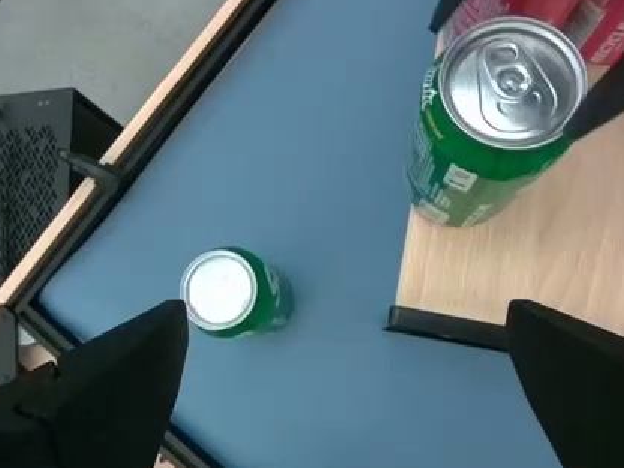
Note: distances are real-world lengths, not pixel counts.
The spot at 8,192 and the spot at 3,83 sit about 0.94 m from each other.
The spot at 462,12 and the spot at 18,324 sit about 0.48 m from each other.
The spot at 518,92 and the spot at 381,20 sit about 0.34 m from each other.
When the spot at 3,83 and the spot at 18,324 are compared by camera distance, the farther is the spot at 3,83.
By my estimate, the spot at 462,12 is 0.28 m from the camera.
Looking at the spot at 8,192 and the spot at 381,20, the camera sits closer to the spot at 381,20.
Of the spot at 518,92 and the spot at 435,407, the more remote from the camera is the spot at 435,407.
